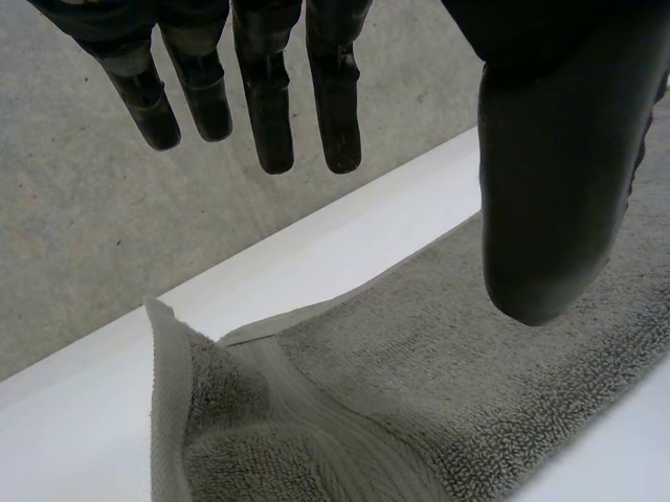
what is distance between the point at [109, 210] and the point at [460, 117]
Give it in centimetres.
70.7 centimetres

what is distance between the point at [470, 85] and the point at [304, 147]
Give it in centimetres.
42.9 centimetres

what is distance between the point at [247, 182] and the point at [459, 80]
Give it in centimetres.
51.9 centimetres

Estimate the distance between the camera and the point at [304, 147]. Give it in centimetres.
72.5 centimetres

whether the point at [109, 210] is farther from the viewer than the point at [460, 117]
No

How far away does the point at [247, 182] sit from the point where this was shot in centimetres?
68.5 centimetres

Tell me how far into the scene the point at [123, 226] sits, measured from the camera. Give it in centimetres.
60.4 centimetres

